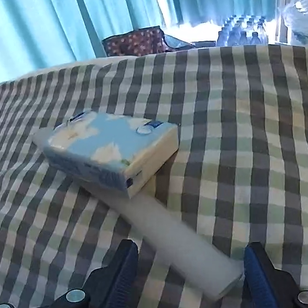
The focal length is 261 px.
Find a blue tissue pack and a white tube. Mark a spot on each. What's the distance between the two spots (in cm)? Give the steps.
Blue tissue pack: at (112, 154), depth ≈ 13.0 cm
White tube: at (187, 247), depth ≈ 11.9 cm
Difference in the image plane ≈ 5.9 cm
Depth difference = 13.0 - 11.9 = 1.1 cm
Straight-line distance = sqrt(difference in the image plane^2 + depth difference^2) = sqrt(5.9^2 + 1.1^2) = 6.0 cm
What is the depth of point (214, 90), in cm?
17.3
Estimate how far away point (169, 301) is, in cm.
11.1
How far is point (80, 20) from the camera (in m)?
0.918
